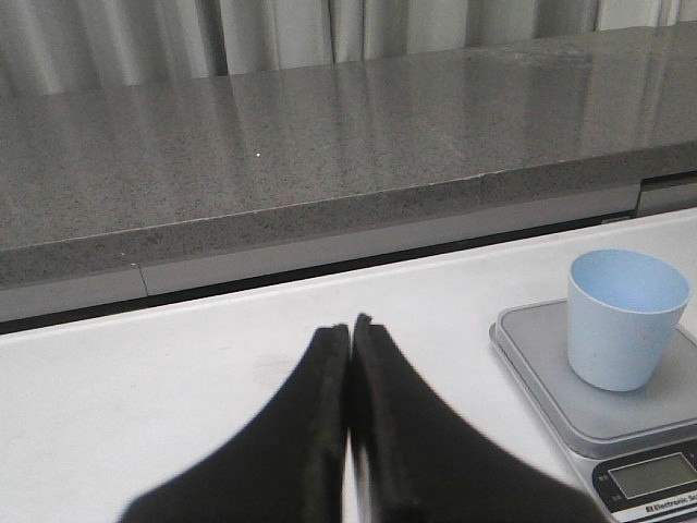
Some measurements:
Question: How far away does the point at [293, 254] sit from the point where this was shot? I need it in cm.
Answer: Around 58.4 cm

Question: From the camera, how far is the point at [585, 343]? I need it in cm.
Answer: Around 37.6 cm

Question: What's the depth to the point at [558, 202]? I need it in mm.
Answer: Around 638 mm

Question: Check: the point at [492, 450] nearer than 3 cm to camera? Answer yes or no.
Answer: No

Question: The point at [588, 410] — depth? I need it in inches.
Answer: Around 14.8 in

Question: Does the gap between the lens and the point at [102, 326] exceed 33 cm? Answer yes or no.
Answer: Yes

